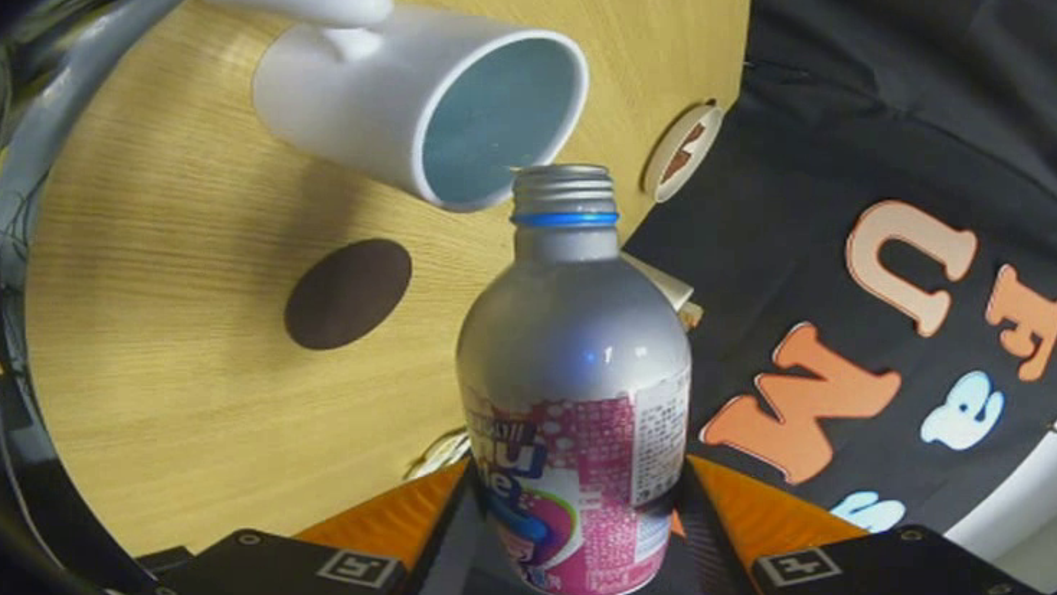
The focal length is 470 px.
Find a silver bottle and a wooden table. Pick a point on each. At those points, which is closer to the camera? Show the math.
Silver bottle: pixel (572, 368), depth ≈ 10.6 cm
Wooden table: pixel (210, 396), depth ≈ 19.1 cm
Compare the depths: 10.6 < 19.1
Closer: silver bottle
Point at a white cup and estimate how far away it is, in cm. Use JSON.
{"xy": [419, 103], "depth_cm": 11.4}
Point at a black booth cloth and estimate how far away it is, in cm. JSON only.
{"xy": [932, 123], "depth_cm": 70.7}
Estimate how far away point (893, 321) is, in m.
0.735
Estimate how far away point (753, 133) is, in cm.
79.5
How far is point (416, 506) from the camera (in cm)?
11.0
